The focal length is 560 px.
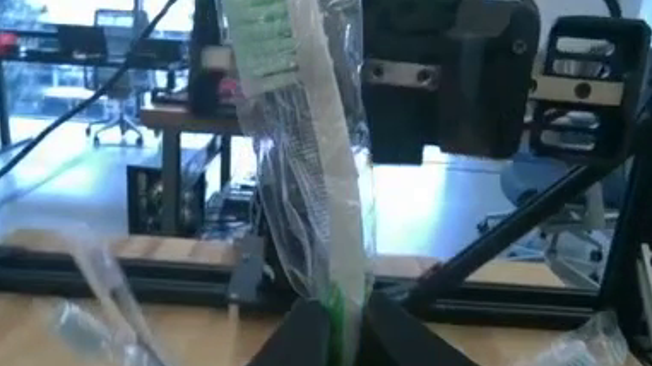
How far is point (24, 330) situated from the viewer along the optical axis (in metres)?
0.51

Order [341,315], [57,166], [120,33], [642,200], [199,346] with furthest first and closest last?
1. [57,166]
2. [120,33]
3. [642,200]
4. [199,346]
5. [341,315]

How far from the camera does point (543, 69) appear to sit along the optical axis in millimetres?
235

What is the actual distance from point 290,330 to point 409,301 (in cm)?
53.1

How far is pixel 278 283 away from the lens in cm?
59.5

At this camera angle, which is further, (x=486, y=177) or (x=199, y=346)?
(x=486, y=177)

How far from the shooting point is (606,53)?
233 millimetres

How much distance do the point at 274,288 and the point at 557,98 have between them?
420 millimetres

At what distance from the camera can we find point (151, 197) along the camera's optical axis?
2.35m

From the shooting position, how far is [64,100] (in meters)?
4.14

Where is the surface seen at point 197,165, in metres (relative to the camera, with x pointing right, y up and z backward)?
(-0.579, 0.078, -2.465)

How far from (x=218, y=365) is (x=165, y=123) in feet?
4.48

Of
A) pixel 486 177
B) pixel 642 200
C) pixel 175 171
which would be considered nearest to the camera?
pixel 642 200

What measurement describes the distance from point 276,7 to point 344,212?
40 mm

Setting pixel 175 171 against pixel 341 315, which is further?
pixel 175 171

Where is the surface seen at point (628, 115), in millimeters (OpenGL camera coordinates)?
(119, 26, -226)

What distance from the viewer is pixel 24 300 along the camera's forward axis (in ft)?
1.87

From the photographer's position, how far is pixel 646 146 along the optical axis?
1.877ft

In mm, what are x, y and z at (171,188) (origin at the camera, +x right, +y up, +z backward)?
(-535, -22, -1889)

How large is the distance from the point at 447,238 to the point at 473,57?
289.1 cm

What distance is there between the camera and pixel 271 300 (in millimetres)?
577

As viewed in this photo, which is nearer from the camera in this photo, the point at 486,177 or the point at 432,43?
the point at 432,43

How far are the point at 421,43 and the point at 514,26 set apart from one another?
0.04 m
